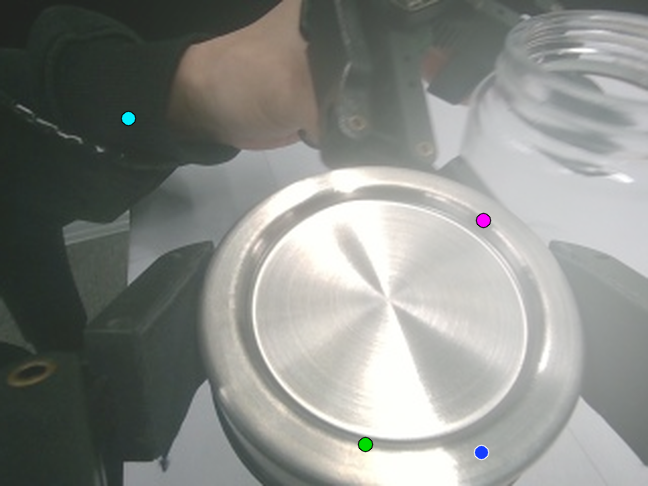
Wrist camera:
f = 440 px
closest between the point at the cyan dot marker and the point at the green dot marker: The point at the green dot marker.
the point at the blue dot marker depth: 6.1 centimeters.
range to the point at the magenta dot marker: 8.2 centimeters.
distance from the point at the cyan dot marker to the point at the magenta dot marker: 19.8 centimeters.
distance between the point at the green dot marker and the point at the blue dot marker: 1.6 centimeters.
